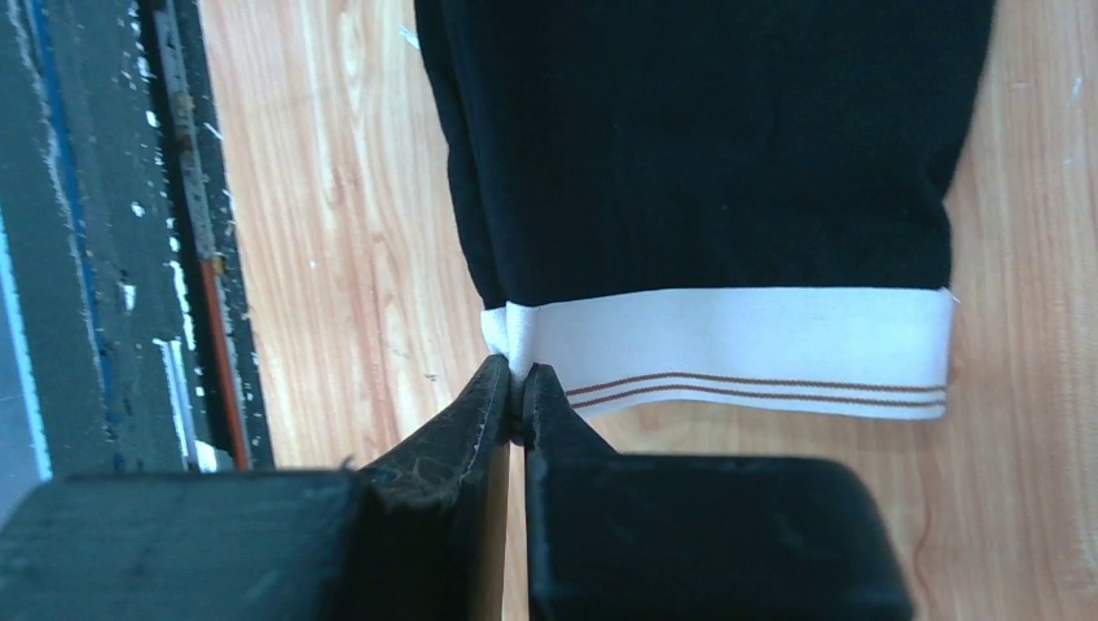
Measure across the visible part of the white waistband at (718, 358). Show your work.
Real size ≈ 3.6 cm
Endpoints: (718, 403), (719, 289)
Apparent size = √((719 - 718)² + (403 - 289)²) = 114 px
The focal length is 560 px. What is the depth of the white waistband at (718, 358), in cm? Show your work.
Distance = focal length × real size / apparent size = 560 × 3.6 / 114 = 17.7 cm
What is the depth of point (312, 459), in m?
0.244
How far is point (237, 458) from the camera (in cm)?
26.3
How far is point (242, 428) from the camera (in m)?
0.260
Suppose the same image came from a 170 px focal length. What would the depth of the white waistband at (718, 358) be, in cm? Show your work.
Distance = focal length × real size / apparent size = 170 × 3.6 / 114 = 5.4 cm
